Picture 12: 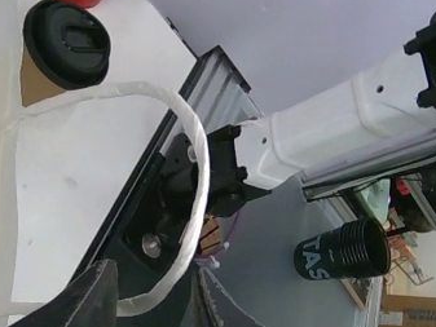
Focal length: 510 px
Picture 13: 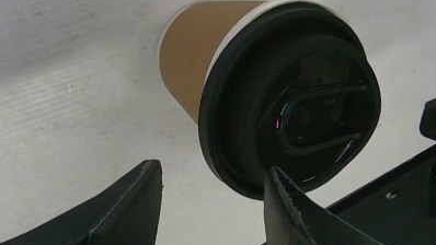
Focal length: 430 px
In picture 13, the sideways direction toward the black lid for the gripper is right.
